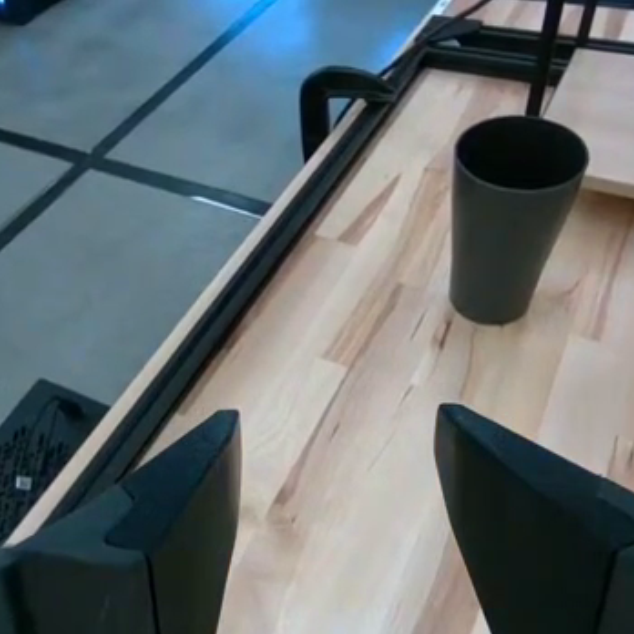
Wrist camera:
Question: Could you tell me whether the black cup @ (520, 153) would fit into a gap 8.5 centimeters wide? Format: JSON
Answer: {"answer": true}

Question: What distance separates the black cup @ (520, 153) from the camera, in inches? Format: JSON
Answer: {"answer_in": 15.4}

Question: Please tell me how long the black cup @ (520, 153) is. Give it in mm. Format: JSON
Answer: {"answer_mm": 143}

